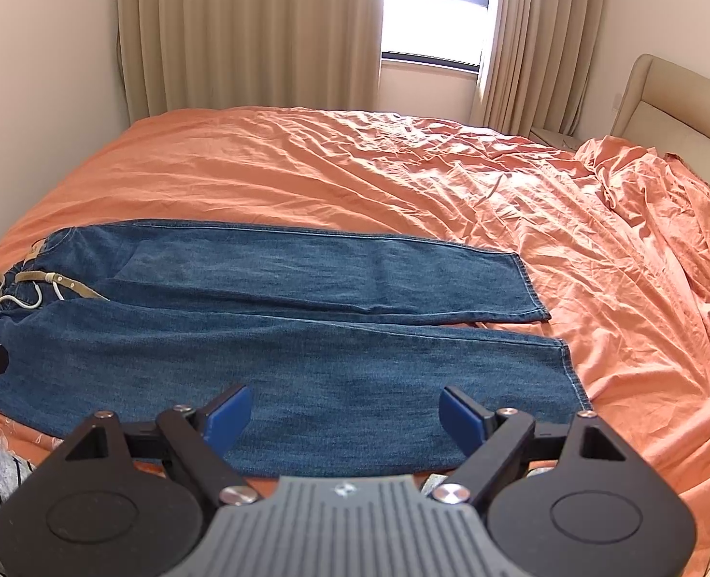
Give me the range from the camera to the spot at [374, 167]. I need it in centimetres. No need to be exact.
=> 87
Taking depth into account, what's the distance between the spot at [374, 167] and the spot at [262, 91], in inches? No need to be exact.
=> 49
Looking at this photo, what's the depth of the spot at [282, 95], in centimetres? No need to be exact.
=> 173
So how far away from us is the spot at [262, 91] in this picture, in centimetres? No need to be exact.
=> 171
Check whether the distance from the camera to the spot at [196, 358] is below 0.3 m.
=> No.
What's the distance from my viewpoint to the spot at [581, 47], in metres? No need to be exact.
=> 1.46
